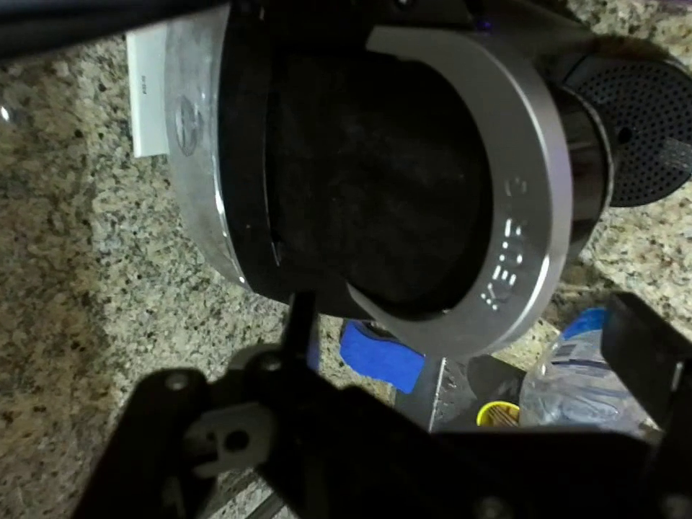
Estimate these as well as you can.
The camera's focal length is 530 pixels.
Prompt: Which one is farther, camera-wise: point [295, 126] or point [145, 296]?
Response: point [145, 296]

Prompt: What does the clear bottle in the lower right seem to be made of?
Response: It seems to be made of transparent plastic.

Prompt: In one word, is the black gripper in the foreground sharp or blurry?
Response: Blurry

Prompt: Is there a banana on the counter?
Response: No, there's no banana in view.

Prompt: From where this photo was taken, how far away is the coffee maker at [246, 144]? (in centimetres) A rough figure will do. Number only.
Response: 29

